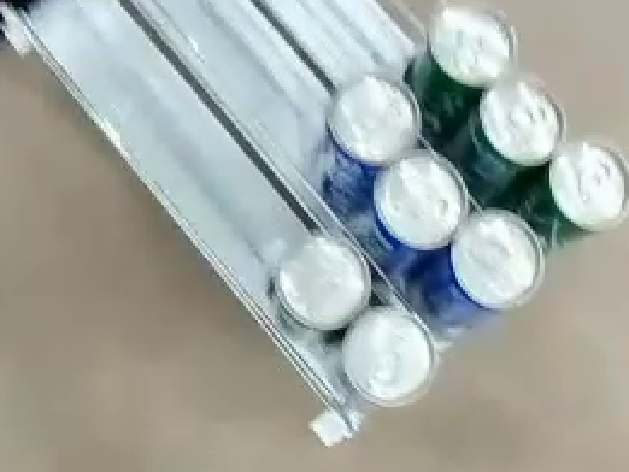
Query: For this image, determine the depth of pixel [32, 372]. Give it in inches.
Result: 22.6 inches
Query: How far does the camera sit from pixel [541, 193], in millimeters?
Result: 493 millimeters
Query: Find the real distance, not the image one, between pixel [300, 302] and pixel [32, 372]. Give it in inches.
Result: 8.6 inches
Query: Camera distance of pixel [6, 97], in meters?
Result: 0.606 meters
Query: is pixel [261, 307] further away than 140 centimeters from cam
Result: no
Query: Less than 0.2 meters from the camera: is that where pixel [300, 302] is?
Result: no
